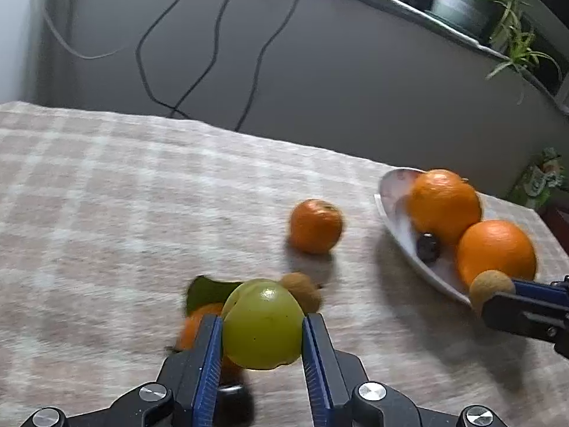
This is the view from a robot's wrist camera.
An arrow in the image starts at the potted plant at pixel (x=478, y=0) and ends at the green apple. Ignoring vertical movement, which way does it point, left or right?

left

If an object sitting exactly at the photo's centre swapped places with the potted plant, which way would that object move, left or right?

right

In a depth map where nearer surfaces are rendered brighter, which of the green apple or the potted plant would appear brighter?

the green apple

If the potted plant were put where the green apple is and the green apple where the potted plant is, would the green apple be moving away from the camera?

yes

